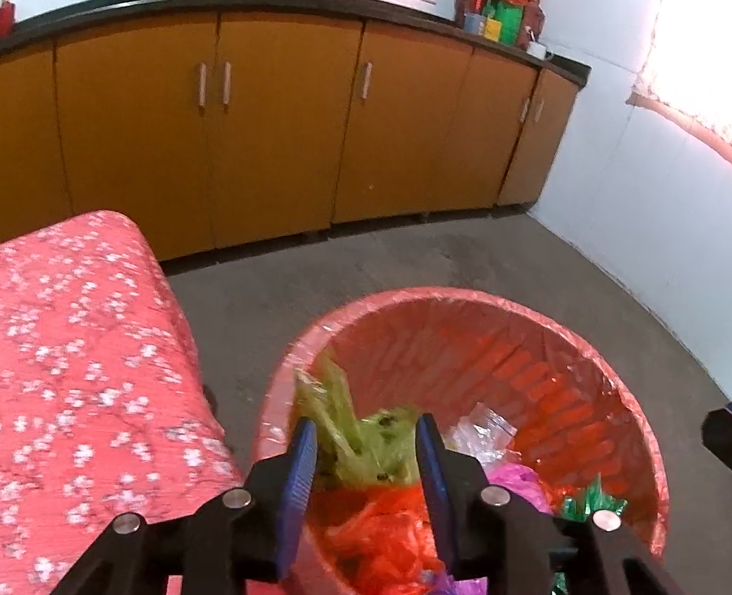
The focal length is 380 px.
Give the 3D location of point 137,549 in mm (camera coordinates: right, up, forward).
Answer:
(-46, -49, 52)

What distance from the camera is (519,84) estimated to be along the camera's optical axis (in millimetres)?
1189

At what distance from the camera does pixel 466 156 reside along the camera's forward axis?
130.9 centimetres

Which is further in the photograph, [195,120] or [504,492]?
[195,120]

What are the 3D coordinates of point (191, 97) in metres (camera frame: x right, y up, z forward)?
(-0.402, 0.474, 0.718)

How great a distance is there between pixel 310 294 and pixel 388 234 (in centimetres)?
45.4

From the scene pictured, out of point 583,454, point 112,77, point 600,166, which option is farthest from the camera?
point 600,166

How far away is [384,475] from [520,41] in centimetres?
192.1

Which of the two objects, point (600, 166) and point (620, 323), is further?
point (600, 166)

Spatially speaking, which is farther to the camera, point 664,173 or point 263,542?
point 664,173

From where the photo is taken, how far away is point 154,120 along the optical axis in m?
0.700

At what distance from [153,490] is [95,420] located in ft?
0.184

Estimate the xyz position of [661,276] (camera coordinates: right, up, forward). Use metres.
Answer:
(1.295, 0.126, 1.279)

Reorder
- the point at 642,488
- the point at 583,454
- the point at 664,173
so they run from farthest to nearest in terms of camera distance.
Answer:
1. the point at 664,173
2. the point at 583,454
3. the point at 642,488

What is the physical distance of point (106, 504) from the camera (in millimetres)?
125

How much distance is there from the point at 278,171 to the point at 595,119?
4.666ft

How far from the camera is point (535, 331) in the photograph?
0.295 metres

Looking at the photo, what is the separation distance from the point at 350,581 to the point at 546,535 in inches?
4.61

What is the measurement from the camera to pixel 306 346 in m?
0.225

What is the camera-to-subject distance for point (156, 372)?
0.191m

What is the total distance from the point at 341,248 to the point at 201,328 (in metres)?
0.546

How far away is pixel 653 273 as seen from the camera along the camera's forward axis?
4.289 ft

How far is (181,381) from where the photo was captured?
197 millimetres
